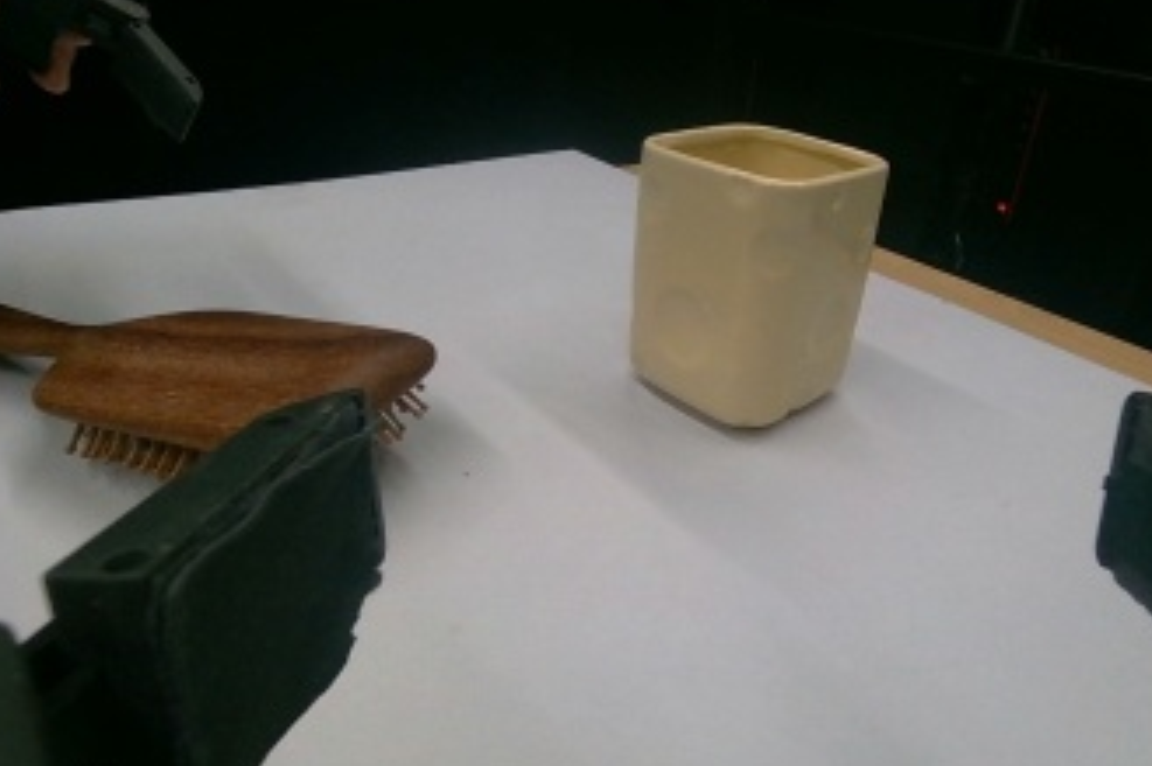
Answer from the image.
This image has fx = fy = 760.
If the cup were nudged slightly to the left from the camera's view, would the cup and the hairbrush end up closer together or further apart?
=> Closer together.
After turning the image a quarter turn clockwise, would the hairbrush sit above or below the cup?
=> Above.
